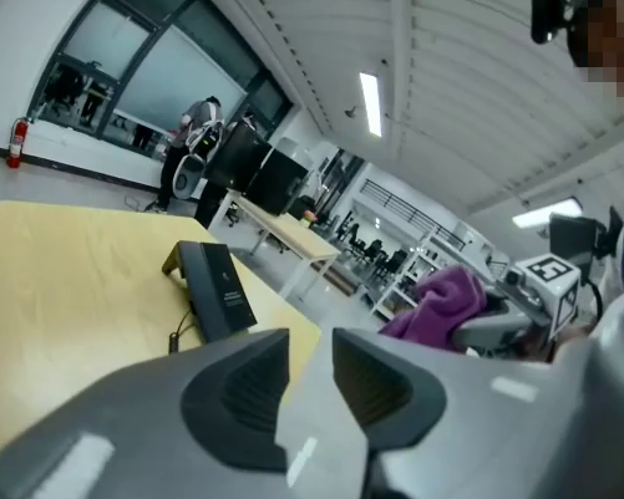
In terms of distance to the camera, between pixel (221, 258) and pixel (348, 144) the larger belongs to pixel (348, 144).
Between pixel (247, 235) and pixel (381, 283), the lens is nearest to pixel (247, 235).
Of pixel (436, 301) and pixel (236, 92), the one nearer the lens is pixel (436, 301).
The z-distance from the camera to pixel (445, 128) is 1.77m.
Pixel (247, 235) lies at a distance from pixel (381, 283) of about 3.17m.
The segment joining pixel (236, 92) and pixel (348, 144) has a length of 2.53m.
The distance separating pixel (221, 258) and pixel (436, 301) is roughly 0.35m.
